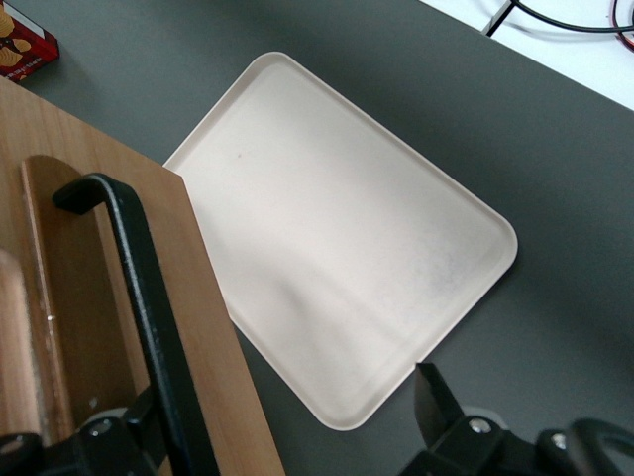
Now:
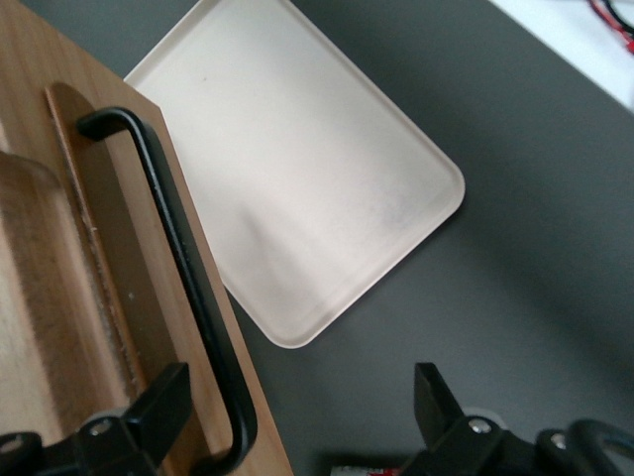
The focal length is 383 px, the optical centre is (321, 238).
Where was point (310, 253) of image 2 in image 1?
[357, 322]
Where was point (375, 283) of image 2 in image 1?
[431, 351]
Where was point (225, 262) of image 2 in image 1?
[268, 337]
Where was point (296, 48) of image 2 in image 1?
[326, 118]
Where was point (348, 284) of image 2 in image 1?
[400, 353]
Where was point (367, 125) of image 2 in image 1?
[403, 185]
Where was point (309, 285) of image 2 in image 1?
[358, 357]
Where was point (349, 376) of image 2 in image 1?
hidden
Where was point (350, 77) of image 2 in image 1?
[381, 141]
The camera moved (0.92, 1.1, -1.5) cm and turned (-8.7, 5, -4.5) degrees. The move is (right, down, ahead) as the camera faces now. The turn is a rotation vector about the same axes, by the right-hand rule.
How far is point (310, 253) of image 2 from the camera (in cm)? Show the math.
In image 1: (357, 322)
Lens distortion: small
Without the rotation = (357, 322) rotated by (8.7, -5, 4.5) degrees = (319, 264)
Shift in y = 264 - 253 = 11 px
Pixels from centre = 264 - 238 = 26 px
Depth = (focal length · move down - pixels from centre · move ahead) / shift = (383 · 1.1 - 26 · (-1.5)) / 11 = (421.3 - (-39)) / 11 = 460.3 / 11 = 41.8 cm
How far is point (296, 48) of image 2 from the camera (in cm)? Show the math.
In image 1: (326, 118)
Lens distortion: small
Without the rotation = (326, 118) rotated by (8.7, -5, 4.5) degrees = (304, 50)
Shift in x = 304 - 296 = 8 px, too small to triangulate
Depth ≈ 43.2 cm
